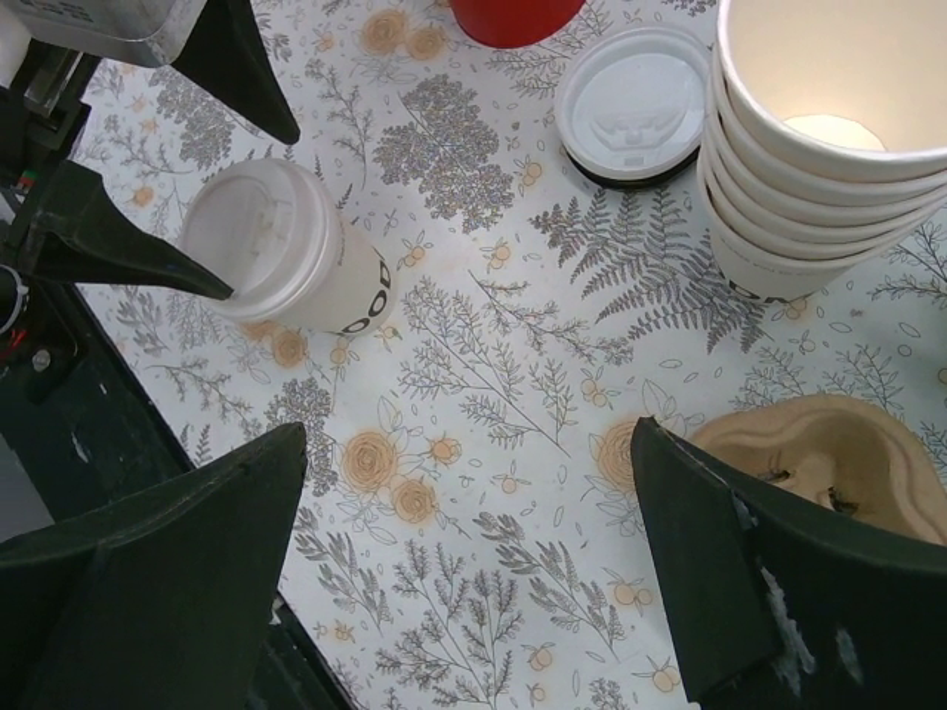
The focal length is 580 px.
Prompt: Counting the red cup and the white lid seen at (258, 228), how many lie further right in the image than the white lid: none or one? Answer in JSON.
Response: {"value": "one"}

Prompt: If the white lid stays put and the red cup is nudged so they touch, which way is the red cup nudged, left or right, as the camera sees it? Answer in JSON.
Response: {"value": "left"}

Prompt: A horizontal line sweeps down the photo from the top edge. Which of the red cup or the white lid does it touch first? Answer in JSON.
Response: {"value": "the red cup"}

